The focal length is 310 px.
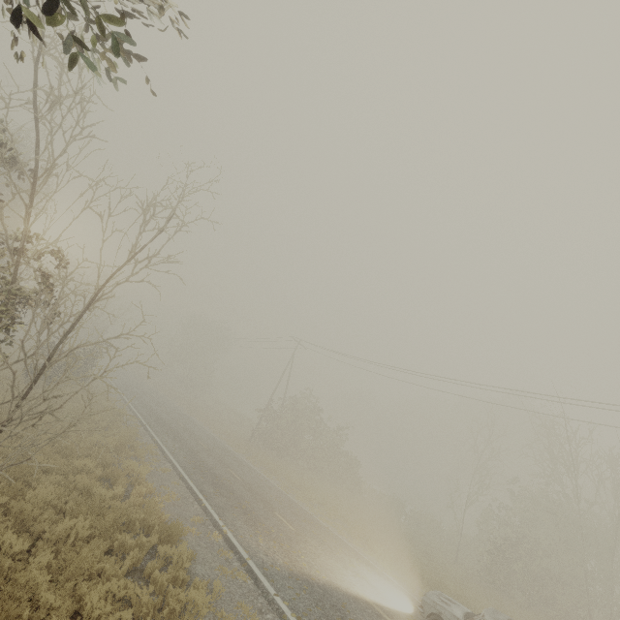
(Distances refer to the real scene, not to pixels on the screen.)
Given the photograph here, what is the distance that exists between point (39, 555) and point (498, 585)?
21.8m

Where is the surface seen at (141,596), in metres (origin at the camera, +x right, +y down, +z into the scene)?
(-3.29, 5.60, 6.07)

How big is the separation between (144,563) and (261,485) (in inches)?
431

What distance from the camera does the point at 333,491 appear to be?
26438mm

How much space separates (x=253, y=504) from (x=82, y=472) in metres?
7.09

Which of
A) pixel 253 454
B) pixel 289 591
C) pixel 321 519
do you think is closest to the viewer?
pixel 289 591

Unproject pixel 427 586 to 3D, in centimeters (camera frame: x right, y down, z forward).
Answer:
(533, 1253, 1404)

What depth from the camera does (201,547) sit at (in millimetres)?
9258

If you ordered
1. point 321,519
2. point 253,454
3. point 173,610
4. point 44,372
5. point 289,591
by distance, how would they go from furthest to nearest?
point 253,454, point 321,519, point 289,591, point 44,372, point 173,610

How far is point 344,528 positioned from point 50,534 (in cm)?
1505

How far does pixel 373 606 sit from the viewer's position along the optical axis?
31.6 feet

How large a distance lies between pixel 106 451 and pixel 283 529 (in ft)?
26.5

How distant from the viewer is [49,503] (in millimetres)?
8094

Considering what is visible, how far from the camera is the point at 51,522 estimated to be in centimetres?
750

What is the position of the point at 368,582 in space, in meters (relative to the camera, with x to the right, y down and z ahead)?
(2.12, 9.88, 11.23)

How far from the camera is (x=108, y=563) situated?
6.81 m

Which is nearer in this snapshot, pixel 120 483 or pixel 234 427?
pixel 120 483

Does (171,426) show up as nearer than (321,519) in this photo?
No

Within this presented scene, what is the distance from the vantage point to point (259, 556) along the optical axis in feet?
32.2
